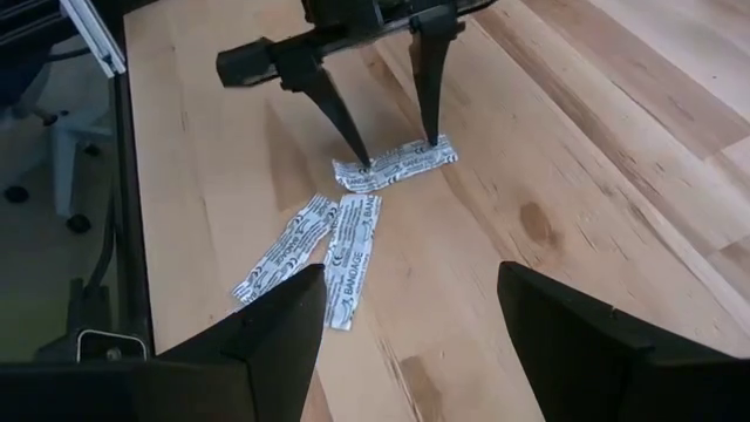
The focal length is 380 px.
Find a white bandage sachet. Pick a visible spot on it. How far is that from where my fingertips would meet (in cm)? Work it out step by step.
Where the fingertips would meet: at (419, 275), depth ≈ 10.9 cm
White bandage sachet: at (417, 157), depth ≈ 27.0 cm
Forward = object depth − fingertip depth = 27.0 − 10.9 = 16.1 cm
Right of the fingertips ≈ 1.4 cm
Down from the fingertips ≈ -5.6 cm
Distance = √(forward² + right² + down²) = √(16.1² + 1.4² + (-5.6)²) = 17.1 cm
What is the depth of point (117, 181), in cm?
31.4
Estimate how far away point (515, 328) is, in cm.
9.5
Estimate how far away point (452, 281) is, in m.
0.225
